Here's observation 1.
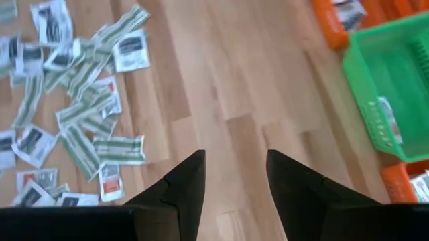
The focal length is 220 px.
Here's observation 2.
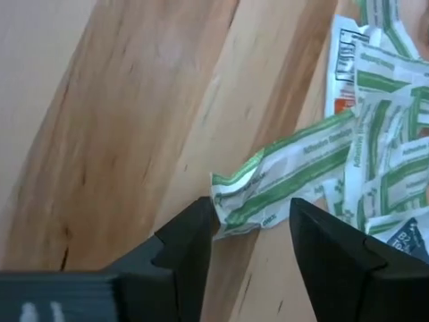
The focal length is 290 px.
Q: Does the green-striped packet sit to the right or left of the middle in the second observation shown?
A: right
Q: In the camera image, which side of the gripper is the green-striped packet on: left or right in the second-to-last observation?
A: left
